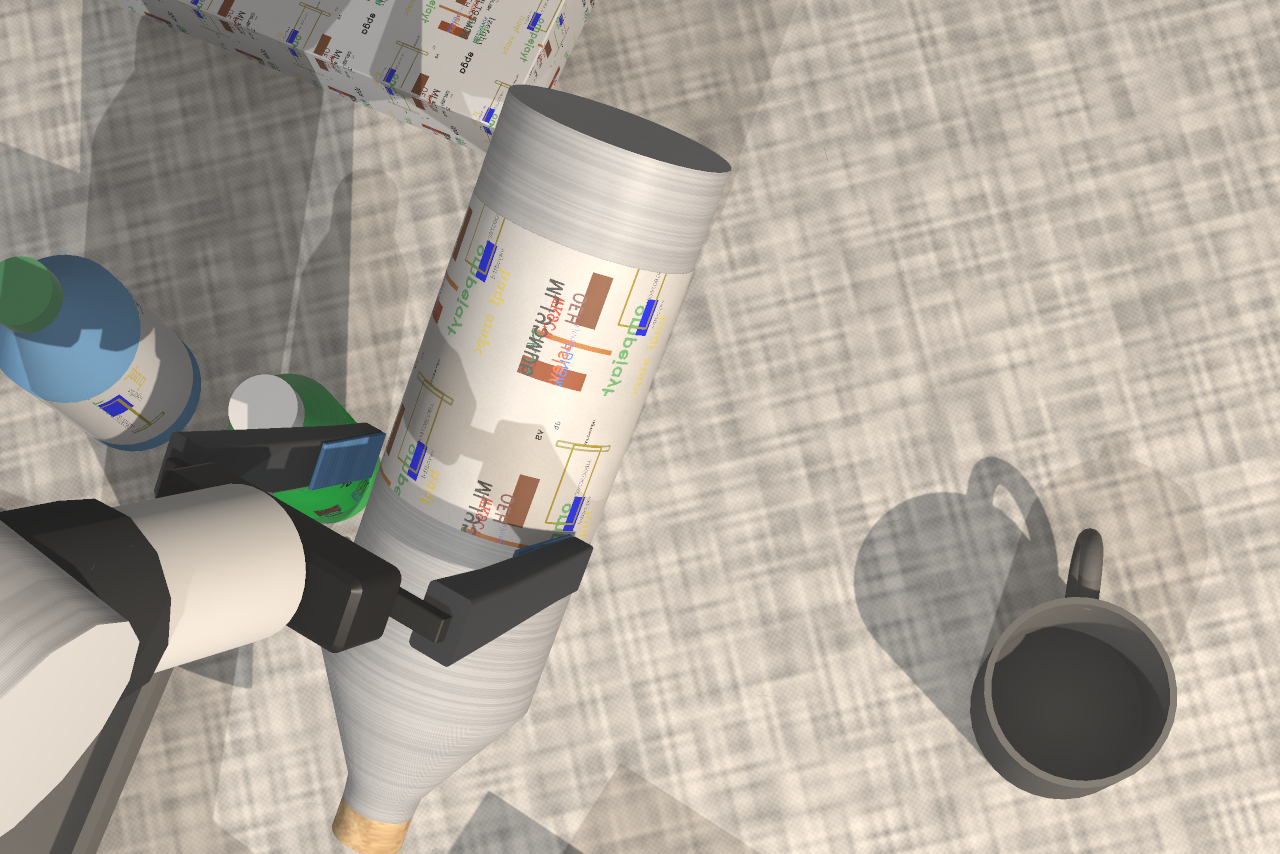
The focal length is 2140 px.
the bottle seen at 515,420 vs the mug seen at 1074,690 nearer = The bottle
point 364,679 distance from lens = 32.4 inches
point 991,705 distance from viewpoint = 35.8 inches
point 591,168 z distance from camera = 29.8 inches
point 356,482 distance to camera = 39.2 inches
